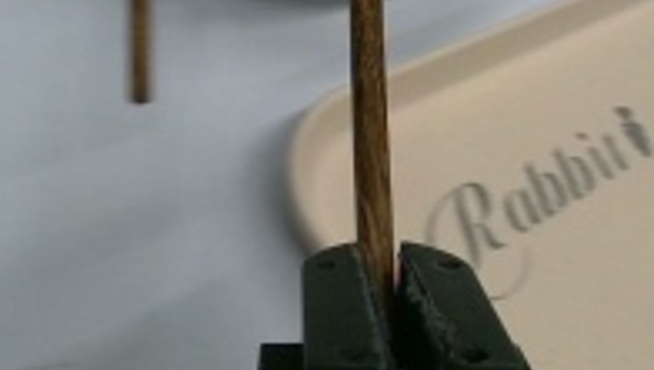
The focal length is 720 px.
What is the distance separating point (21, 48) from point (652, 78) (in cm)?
20.4

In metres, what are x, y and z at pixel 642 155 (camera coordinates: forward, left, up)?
(0.233, -0.100, 0.009)

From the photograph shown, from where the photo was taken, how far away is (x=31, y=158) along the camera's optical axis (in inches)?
6.84

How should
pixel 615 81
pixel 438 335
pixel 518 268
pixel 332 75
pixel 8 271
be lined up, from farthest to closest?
pixel 615 81, pixel 332 75, pixel 518 268, pixel 8 271, pixel 438 335

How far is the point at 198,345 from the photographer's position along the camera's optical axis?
15.8 cm

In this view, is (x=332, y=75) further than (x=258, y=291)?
Yes

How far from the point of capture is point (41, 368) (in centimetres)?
14.6

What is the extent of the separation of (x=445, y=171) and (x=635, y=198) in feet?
0.21

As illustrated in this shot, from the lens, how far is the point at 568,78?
0.801 ft

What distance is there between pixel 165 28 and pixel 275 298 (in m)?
0.09

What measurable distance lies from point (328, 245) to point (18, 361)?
76 millimetres

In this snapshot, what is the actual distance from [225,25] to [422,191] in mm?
76

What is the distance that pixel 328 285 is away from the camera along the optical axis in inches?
3.61

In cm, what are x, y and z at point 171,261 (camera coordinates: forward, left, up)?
(16.8, 3.6, -1.8)

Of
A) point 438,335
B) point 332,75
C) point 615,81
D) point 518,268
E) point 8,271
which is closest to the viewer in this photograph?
point 438,335

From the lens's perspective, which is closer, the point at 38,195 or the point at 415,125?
the point at 38,195

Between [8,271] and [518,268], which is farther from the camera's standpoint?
[518,268]

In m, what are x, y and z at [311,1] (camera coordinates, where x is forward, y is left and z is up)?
(0.234, 0.005, 0.057)

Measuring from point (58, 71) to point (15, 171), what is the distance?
0.109 feet

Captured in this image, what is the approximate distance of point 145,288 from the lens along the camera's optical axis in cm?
16.2

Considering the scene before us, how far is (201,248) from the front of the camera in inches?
6.79

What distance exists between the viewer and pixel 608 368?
0.600ft

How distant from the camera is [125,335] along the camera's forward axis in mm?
155
